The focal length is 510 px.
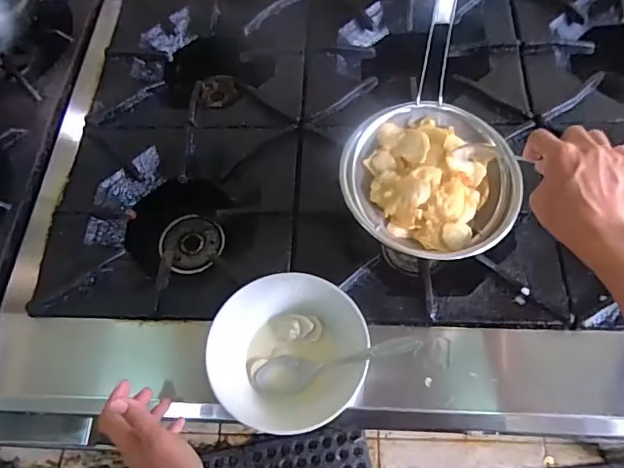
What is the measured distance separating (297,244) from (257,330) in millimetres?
122

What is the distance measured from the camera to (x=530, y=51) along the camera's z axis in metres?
0.732

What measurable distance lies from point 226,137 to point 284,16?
249 millimetres

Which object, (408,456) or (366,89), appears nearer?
(366,89)

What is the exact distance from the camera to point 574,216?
0.403 meters

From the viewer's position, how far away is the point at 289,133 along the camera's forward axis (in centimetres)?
69.1

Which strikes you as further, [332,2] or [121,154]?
[332,2]

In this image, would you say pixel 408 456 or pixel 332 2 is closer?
pixel 332 2

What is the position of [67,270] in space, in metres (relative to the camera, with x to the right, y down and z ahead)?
(-0.297, 0.045, 0.613)

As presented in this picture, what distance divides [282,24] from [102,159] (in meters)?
0.345

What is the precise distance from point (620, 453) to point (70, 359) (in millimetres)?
1362

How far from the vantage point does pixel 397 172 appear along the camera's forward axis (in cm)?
56.6

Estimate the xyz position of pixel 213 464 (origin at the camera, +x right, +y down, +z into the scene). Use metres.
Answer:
(-0.243, 0.565, 1.234)

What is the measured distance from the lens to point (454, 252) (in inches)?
21.23

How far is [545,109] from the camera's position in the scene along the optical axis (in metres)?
0.679

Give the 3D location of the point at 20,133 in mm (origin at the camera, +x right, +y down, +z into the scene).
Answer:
(-404, -140, 702)

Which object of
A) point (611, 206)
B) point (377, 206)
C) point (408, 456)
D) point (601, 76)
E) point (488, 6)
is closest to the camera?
point (611, 206)

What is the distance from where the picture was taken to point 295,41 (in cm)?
77.5

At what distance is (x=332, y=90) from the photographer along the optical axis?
0.719m

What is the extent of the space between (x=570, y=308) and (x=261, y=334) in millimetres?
336

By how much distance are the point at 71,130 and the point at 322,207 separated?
0.391m

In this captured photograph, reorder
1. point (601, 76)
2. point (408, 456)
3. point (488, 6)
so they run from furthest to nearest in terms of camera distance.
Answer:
point (408, 456) → point (488, 6) → point (601, 76)

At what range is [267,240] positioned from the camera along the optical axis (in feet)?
2.027
